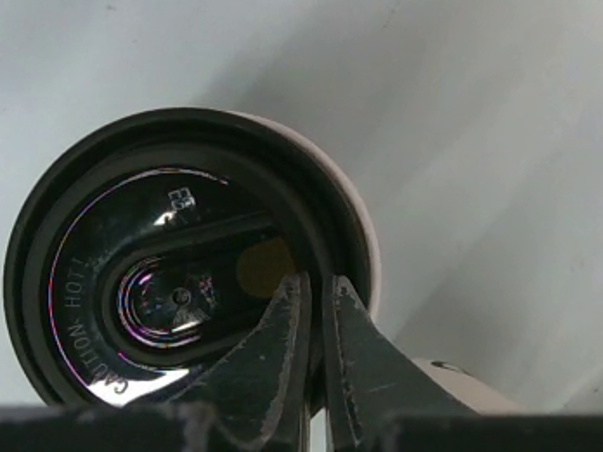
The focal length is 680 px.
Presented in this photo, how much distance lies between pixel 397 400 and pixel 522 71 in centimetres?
23.7

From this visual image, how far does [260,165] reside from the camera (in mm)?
162

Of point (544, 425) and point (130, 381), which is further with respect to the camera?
point (130, 381)

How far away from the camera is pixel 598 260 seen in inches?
11.54

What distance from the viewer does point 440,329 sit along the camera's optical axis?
29.1cm

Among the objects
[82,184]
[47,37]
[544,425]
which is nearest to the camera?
[544,425]

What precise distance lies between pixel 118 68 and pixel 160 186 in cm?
13.2

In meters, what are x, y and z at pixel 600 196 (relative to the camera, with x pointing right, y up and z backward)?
(0.131, 0.013, -0.291)

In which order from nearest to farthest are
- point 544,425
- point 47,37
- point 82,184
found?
point 544,425
point 82,184
point 47,37

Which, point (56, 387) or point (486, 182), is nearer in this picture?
point (56, 387)

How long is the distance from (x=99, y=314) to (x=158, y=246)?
0.071ft

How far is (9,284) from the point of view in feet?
0.537

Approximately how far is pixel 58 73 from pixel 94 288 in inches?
5.68

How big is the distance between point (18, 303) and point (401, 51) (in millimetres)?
186

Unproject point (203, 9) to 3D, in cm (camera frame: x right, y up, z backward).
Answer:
(-4.0, 8.9, -27.7)

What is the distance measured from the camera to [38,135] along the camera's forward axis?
10.91 inches

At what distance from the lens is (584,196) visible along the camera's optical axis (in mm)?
291

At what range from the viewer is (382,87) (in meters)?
0.283

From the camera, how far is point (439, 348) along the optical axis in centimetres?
29.2

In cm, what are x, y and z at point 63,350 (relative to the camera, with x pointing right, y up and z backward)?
(-5.7, -3.0, -16.4)

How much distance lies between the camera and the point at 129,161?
16.1 cm

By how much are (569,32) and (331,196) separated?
178mm

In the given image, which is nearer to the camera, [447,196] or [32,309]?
[32,309]
